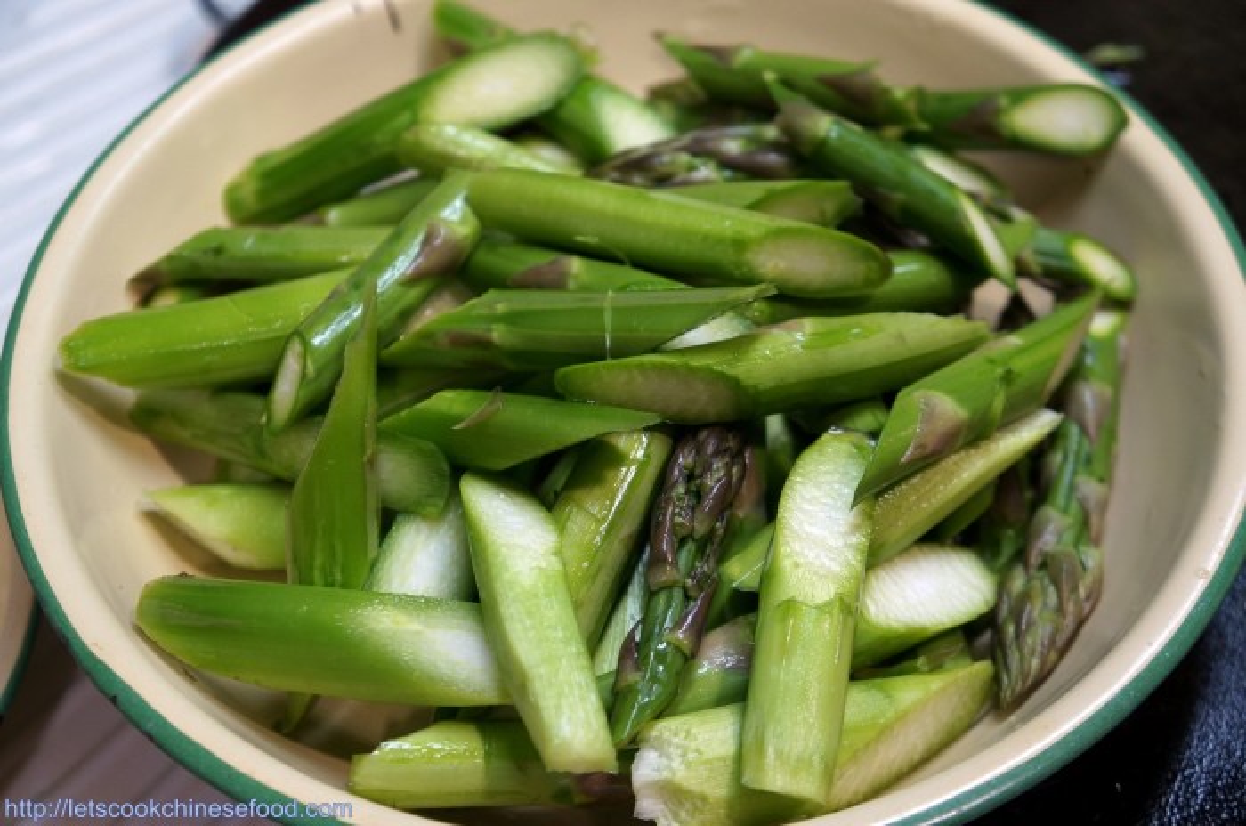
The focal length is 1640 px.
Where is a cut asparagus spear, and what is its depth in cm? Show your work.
Location: (778, 367)
Opposite edges: (561, 392), (985, 339)
Apparent size = √((985 − 561)² + (392 − 339)²) = 427 px
Actual size ≈ 5.8 cm
Distance = focal length × actual size / apparent size = 1640 × 5.8 / 427 = 22.3 cm
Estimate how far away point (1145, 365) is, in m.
0.253
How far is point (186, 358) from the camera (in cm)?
23.3
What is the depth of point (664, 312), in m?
0.218
